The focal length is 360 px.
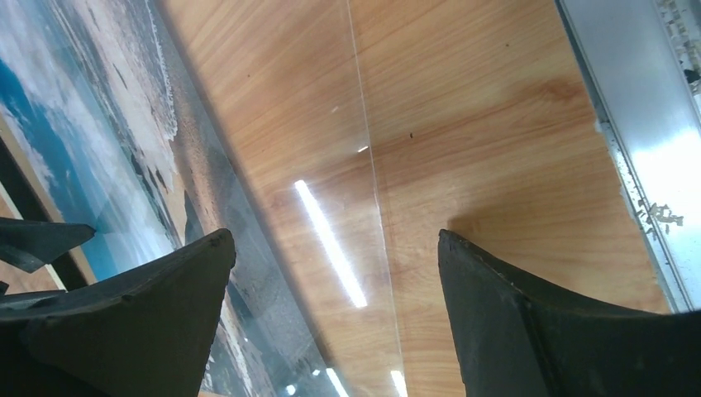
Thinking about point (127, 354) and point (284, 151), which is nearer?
point (127, 354)

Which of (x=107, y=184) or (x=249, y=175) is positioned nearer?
(x=249, y=175)

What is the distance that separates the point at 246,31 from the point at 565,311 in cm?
16.4

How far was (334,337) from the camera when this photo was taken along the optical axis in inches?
8.15

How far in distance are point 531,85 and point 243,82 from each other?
0.129 m

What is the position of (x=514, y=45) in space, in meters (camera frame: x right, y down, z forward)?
(0.053, -0.048, 0.112)

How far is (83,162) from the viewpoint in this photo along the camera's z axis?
30.1 cm

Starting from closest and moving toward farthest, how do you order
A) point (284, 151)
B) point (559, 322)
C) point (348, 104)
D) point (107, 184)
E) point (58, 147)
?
point (559, 322) → point (348, 104) → point (284, 151) → point (107, 184) → point (58, 147)

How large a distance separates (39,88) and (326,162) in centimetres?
28.5

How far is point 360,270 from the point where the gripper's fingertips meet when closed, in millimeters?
39

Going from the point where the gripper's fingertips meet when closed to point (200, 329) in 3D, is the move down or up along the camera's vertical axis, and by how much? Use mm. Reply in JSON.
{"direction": "down", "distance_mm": 25}

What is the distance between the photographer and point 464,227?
0.143 meters

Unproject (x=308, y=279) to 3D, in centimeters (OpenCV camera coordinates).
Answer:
(-2.2, 4.7, 20.1)

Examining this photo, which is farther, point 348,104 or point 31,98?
point 31,98

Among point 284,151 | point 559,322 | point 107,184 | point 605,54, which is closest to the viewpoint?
point 559,322

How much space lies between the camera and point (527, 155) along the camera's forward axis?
0.399ft

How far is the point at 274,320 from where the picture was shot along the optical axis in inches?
9.12

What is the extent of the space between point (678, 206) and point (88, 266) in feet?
1.583

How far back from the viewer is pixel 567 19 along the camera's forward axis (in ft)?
0.338

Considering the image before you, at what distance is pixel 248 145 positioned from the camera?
190 mm

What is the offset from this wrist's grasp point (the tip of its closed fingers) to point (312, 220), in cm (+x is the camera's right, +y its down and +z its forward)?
(-1.2, -0.6, 3.6)

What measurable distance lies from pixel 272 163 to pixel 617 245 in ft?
0.493

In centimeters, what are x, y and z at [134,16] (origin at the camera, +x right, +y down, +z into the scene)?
(-12.0, -10.1, 19.7)

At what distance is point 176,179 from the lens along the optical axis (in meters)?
0.233

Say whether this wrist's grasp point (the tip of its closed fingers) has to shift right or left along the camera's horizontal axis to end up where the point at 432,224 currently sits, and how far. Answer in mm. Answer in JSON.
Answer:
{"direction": "right", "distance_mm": 42}

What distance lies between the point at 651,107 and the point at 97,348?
0.151 metres

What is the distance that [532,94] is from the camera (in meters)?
0.114
